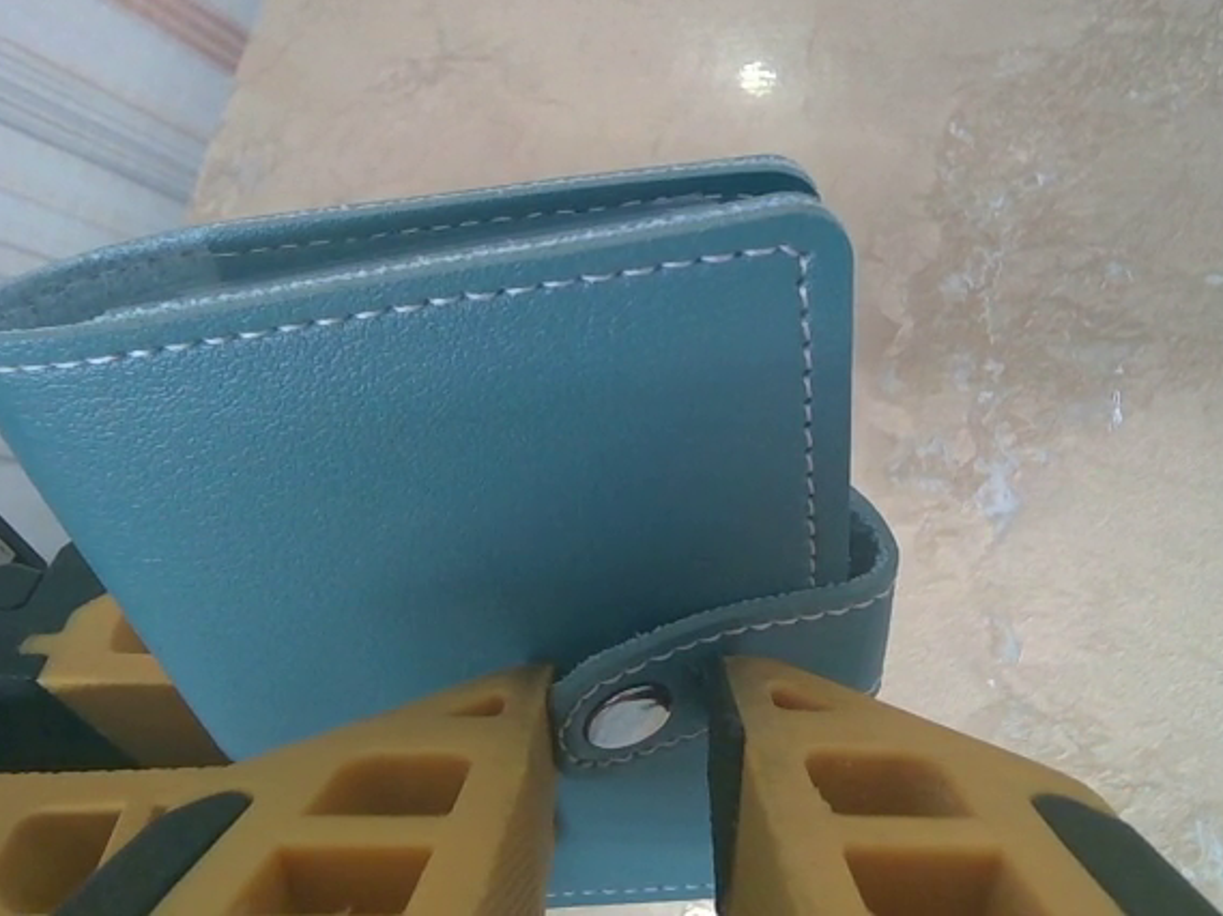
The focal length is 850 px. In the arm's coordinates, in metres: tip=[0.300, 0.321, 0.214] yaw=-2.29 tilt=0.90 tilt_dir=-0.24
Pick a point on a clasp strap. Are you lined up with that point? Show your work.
Clasp strap: at (663, 710)
Going straight down, the gripper lands at: (641, 700)
Gap right in the image ≈ 0.003 m
Gap up in the image ≈ -0.001 m
Image right, in the arm's axes = (cos(yaw), sin(yaw)) = (cos(-2.29), sin(-2.29)) = (-0.659, -0.752)
Image up, in the arm's axes = (-sin(yaw), cos(yaw)) = (0.752, -0.659)
Move = gap right × image right + gap up × image up = 0.003 × (-0.659, -0.752) + (-0.001) × (0.752, -0.659) = (-0.003, -0.002) m
New position = tip + move = (0.300, 0.321) + (-0.003, -0.002) = (0.297, 0.319) m
Distance to move = √((-0.003)² + (-0.002)²) = 0.004 m
Lined up (within 0.02 m)? 0.004 < 0.02, so yes
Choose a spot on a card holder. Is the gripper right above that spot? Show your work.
Card holder: at (450, 467)
Going straight down, the gripper lands at: (641, 700)
Gap right in the image ≈ 0.001 m
Gap up in the image ≈ 0.021 m
Image right, in the arm's axes = (cos(yaw), sin(yaw)) = (cos(-2.29), sin(-2.29)) = (-0.659, -0.752)
Image up, in the arm's axes = (-sin(yaw), cos(yaw)) = (0.752, -0.659)
Move = gap right × image right + gap up × image up = 0.001 × (-0.659, -0.752) + 0.021 × (0.752, -0.659) = (0.015, -0.015) m
New position = tip + move = (0.300, 0.321) + (0.015, -0.015) = (0.315, 0.306) m
Distance to move = √(0.015² + (-0.015)²) = 0.021 m
Lined up (within 0.02 m)? 0.021 ≥ 0.02, so no
